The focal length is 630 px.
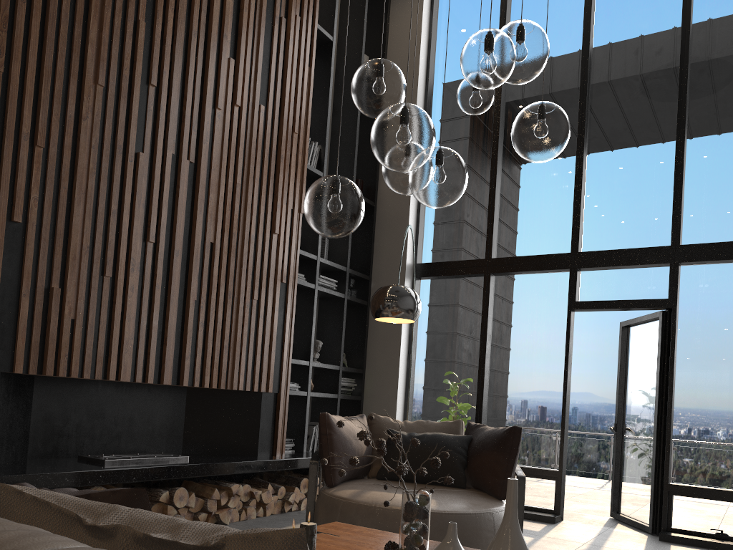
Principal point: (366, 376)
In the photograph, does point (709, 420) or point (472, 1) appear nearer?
point (709, 420)

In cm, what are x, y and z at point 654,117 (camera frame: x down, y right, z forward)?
(-236, 262, 569)

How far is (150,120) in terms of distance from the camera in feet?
13.8

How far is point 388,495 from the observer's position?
12.8 feet

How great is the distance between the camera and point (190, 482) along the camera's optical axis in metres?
4.71

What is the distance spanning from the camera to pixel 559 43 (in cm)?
622

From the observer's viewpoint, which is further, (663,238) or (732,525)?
(663,238)

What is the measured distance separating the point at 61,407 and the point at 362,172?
4.25 meters

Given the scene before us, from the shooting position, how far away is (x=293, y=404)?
6.08 m

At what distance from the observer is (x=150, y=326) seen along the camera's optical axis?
426 centimetres

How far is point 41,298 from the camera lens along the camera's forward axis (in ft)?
11.9

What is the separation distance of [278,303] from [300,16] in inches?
99.8

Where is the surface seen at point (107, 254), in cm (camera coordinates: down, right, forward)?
(-77, -163, 395)

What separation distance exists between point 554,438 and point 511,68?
4.40 metres

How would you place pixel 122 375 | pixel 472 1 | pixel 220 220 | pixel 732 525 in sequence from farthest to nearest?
pixel 472 1 → pixel 732 525 → pixel 220 220 → pixel 122 375

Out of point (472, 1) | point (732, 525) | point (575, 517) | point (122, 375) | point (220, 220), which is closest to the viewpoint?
point (122, 375)

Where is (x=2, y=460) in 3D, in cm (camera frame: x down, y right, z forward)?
(48, -209, 360)

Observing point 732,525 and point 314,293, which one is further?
point 314,293

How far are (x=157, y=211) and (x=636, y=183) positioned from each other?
13.8ft

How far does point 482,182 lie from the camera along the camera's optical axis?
6.56 metres

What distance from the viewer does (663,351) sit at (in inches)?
216

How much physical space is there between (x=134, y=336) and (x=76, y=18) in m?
1.92

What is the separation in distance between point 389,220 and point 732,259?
10.9ft
